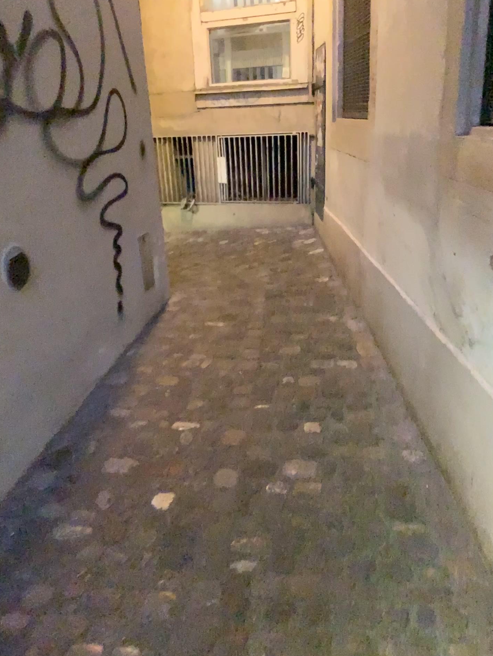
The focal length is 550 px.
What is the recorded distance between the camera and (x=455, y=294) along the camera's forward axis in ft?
5.39

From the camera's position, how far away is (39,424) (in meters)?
2.02

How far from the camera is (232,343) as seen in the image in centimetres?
279

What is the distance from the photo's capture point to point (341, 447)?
6.56ft

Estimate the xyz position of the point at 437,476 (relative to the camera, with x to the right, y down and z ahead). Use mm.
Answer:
(623, 485, 1810)

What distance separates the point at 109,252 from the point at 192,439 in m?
1.03

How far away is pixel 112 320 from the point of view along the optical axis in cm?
265

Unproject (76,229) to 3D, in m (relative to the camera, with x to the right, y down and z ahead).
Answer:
(-0.70, -0.40, 2.25)

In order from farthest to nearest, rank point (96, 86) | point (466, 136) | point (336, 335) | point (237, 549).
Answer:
point (336, 335), point (96, 86), point (237, 549), point (466, 136)

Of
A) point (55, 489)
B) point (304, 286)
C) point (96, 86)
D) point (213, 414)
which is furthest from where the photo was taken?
point (304, 286)

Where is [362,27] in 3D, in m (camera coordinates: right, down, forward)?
(0.68, -1.78, 3.25)

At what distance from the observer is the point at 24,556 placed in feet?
5.30

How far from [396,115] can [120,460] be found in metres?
1.68

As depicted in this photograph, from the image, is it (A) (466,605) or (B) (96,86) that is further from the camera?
(B) (96,86)

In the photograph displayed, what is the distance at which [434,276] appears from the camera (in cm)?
177

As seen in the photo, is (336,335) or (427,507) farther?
(336,335)

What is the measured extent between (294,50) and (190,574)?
4.27 m

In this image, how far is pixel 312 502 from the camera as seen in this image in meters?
1.76

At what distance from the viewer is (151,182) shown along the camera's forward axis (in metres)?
3.06

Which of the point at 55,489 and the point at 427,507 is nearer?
the point at 427,507

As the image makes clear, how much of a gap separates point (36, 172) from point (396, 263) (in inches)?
56.5

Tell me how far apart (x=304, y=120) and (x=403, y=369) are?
10.1 ft

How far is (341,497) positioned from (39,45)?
74.4 inches
